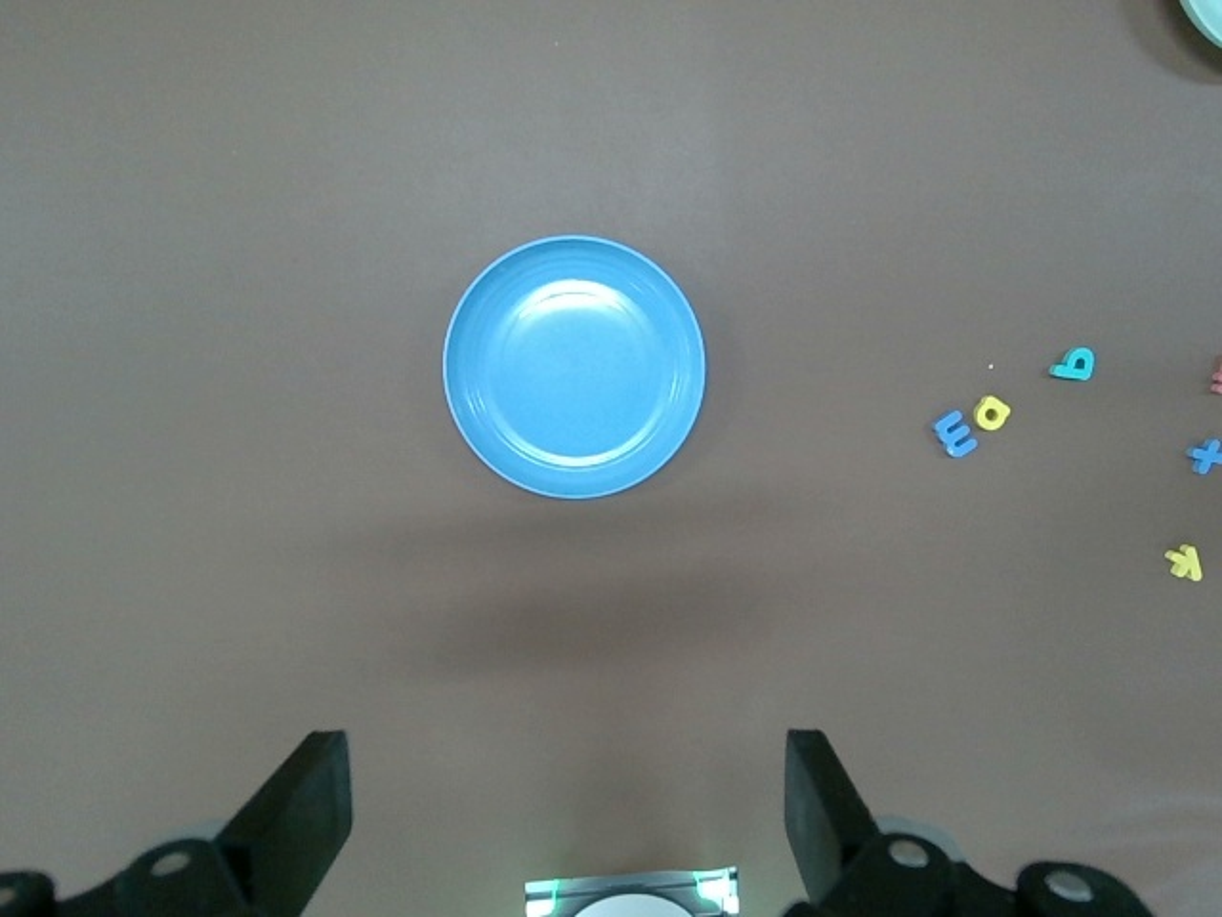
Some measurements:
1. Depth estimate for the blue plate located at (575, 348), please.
572 millimeters
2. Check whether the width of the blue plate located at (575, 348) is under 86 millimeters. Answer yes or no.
no
